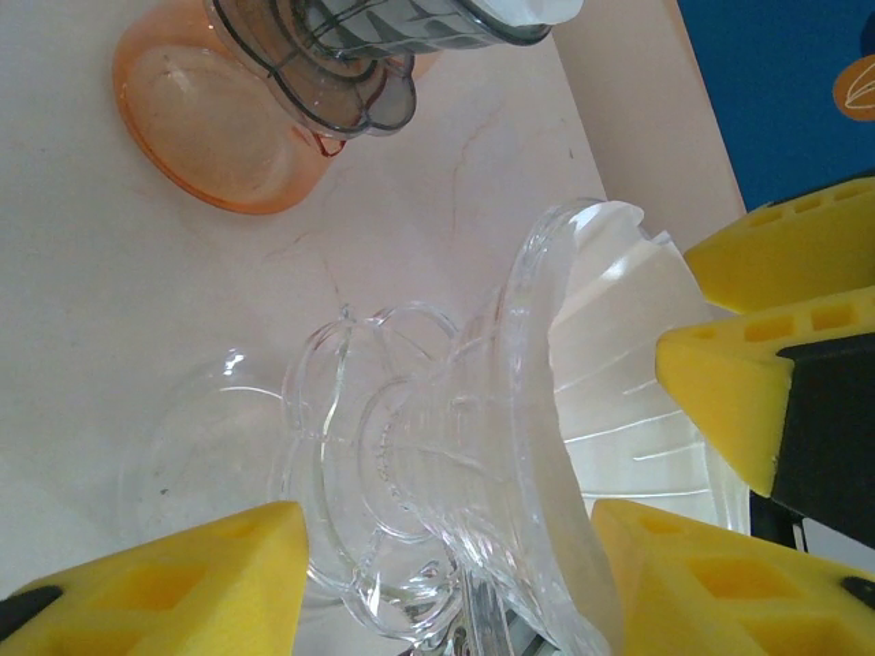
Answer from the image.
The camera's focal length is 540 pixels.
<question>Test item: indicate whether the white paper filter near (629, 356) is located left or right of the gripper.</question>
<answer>right</answer>
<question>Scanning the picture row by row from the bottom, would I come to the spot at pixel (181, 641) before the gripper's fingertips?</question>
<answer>yes</answer>
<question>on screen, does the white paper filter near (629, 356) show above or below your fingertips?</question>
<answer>above</answer>
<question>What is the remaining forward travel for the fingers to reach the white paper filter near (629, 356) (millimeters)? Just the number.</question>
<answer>59</answer>
